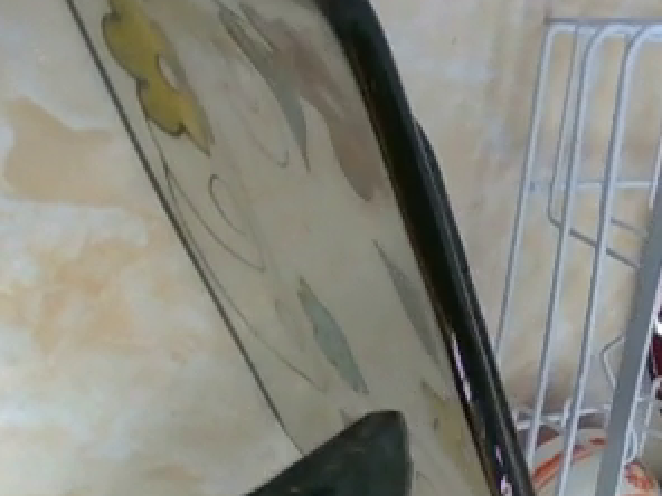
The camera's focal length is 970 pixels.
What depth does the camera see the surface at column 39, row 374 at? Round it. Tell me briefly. 34 cm.
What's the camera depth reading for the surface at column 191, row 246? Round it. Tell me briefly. Around 33 cm.
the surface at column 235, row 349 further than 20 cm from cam Yes
